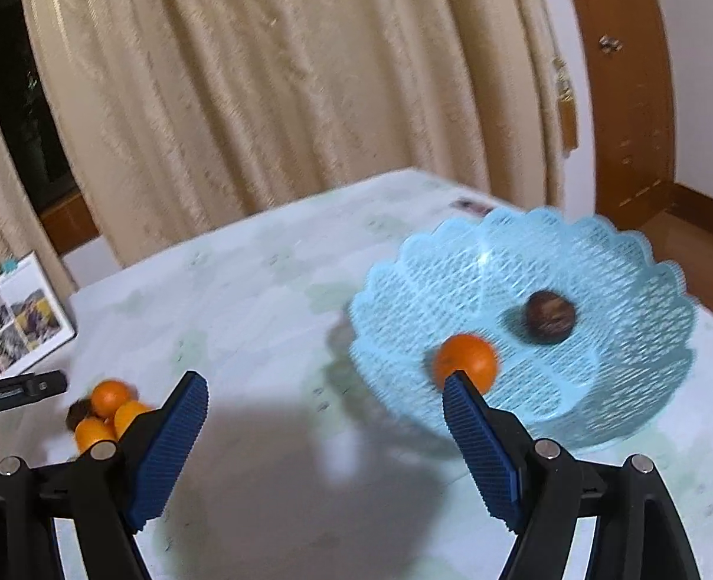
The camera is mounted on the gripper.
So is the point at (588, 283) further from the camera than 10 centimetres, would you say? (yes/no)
Yes
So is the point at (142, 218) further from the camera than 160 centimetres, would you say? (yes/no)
No
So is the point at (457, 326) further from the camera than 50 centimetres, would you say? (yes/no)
No
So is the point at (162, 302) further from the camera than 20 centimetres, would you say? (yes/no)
Yes
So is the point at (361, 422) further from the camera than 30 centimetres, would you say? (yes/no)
No
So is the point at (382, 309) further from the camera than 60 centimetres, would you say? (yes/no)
No
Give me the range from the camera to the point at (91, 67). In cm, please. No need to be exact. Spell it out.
Forty-nine centimetres
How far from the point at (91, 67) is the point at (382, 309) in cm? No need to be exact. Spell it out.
Seventy-seven centimetres
